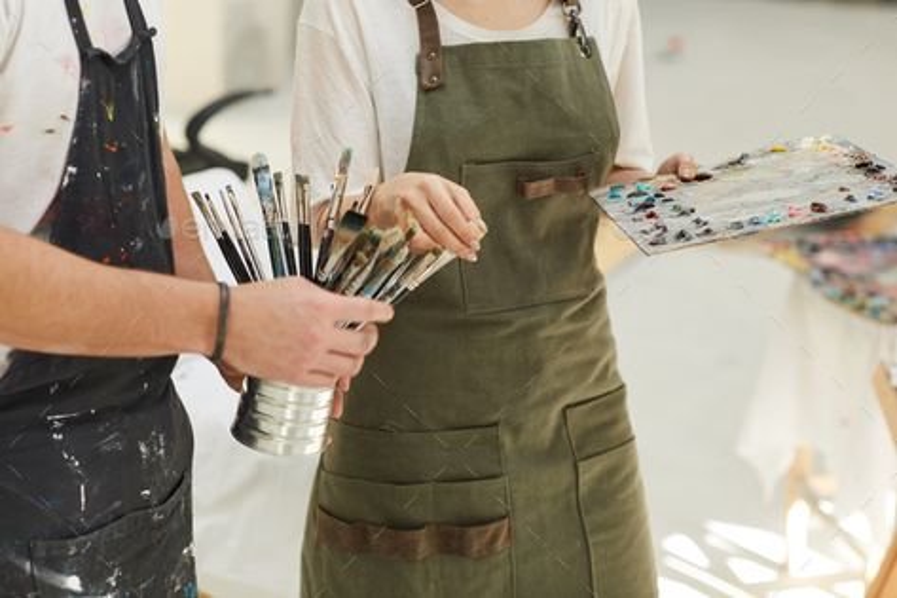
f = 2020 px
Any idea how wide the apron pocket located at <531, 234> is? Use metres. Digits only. 0.16
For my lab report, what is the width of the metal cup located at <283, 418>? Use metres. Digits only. 0.08
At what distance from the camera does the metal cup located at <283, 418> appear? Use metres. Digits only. 1.82
